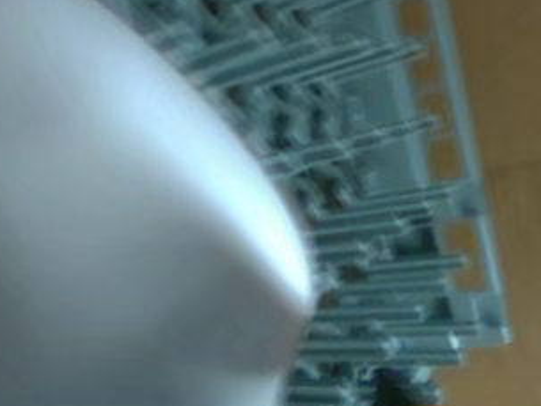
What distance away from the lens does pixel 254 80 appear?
1.204ft

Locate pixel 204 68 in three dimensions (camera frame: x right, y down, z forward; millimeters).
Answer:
(-38, -77, 329)

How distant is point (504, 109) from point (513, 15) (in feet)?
0.267

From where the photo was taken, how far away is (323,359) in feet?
1.193

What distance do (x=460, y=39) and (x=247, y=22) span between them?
0.848 feet

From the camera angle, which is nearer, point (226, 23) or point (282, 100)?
point (226, 23)

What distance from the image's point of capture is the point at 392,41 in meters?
0.478

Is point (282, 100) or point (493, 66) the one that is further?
point (493, 66)

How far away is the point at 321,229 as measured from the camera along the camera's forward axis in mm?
420

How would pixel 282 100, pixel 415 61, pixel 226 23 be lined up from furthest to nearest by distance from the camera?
pixel 415 61 > pixel 282 100 > pixel 226 23

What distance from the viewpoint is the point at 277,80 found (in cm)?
38.6

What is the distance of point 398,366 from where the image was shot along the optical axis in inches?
16.76

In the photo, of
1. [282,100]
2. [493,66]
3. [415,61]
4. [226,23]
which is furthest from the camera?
[493,66]

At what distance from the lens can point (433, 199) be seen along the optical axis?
1.589ft

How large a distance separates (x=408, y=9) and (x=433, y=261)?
8.12 inches

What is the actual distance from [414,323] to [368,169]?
0.135 m

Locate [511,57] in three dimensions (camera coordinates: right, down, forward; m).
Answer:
(0.214, -0.129, 0.518)

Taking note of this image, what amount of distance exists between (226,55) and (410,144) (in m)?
0.208

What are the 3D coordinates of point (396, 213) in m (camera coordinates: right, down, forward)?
(0.104, 0.009, 0.482)

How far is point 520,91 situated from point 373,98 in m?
0.142

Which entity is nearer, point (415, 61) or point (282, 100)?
point (282, 100)

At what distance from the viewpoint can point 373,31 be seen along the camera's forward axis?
48.0cm

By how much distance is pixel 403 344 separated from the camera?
43.3 centimetres
